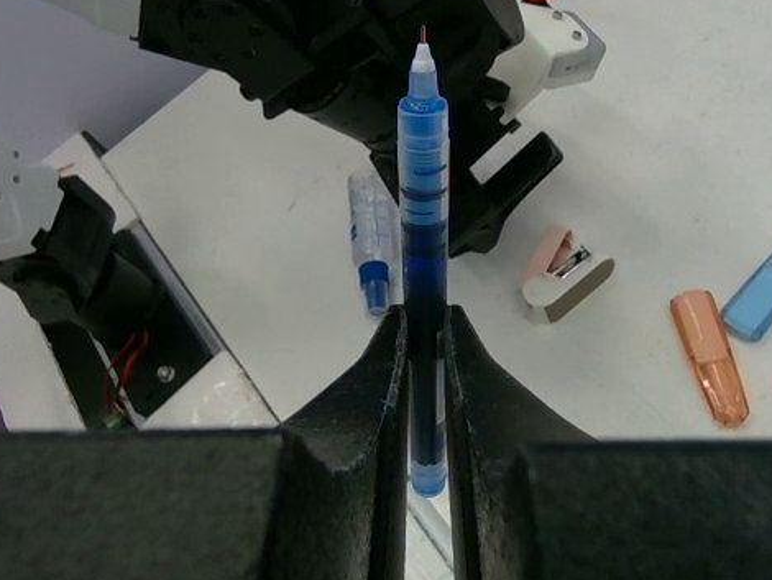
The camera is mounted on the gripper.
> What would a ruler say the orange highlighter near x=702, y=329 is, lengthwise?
Around 0.086 m
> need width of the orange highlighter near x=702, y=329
Around 0.024 m
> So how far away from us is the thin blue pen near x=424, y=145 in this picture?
Around 0.118 m
